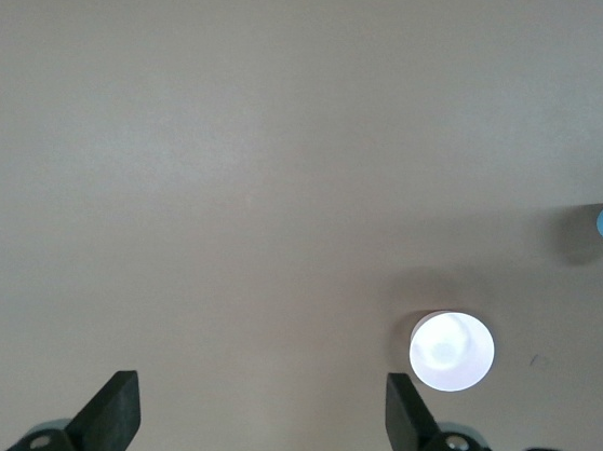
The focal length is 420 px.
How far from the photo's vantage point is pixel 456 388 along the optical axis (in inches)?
23.98

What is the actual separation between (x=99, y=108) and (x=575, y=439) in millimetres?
884

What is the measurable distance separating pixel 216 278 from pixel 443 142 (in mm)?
389

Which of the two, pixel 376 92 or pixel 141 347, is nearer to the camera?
pixel 376 92

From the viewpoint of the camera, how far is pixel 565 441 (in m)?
0.649

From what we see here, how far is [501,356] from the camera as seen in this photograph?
2.091 ft

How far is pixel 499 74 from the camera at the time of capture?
0.594 meters

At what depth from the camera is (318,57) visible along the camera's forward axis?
0.598 m

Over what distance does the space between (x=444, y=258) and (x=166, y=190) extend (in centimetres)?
42.5

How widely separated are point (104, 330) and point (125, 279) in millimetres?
93

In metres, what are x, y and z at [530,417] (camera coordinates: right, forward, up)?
(0.355, 0.646, -0.298)

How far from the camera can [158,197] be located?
24.59 inches

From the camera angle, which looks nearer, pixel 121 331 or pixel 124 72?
pixel 124 72

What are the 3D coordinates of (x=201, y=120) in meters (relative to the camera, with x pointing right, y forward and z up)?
(-0.146, 0.611, 0.153)

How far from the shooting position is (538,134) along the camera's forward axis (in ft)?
1.974

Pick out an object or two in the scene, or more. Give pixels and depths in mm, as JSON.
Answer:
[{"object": "table", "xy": [262, 402], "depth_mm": 655}]

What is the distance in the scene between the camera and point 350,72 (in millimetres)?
599
